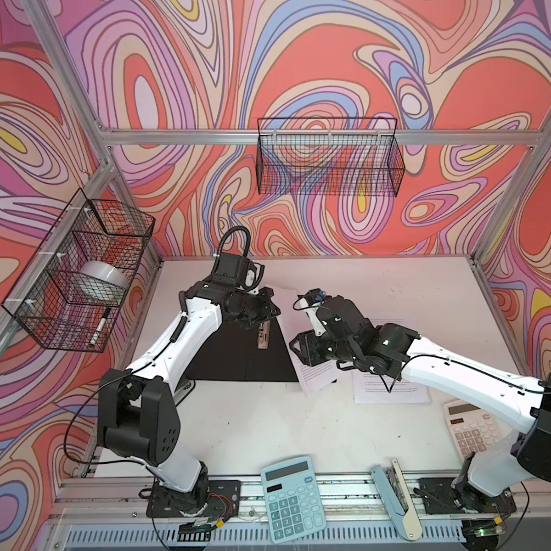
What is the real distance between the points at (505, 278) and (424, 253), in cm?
28.5
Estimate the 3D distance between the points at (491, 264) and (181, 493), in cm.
117.9
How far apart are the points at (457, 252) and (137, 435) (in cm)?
122.2
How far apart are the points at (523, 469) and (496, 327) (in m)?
0.661
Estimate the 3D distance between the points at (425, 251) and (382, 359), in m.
0.855
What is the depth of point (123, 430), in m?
0.455
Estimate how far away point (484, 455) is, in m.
0.621
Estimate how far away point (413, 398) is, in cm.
90.3
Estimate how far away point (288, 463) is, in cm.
76.4
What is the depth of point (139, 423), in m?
0.458
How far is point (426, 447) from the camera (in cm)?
82.7
